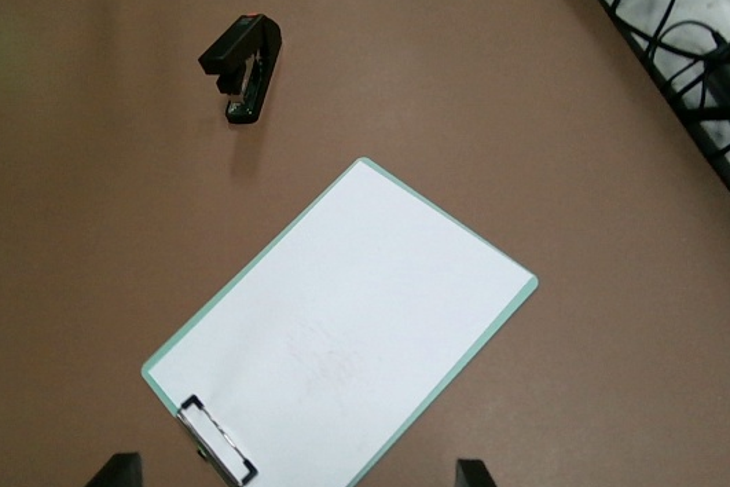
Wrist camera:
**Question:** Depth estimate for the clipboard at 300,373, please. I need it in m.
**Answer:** Its depth is about 0.469 meters.

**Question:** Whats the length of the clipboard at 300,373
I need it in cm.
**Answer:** Somewhere around 30.7 centimeters.

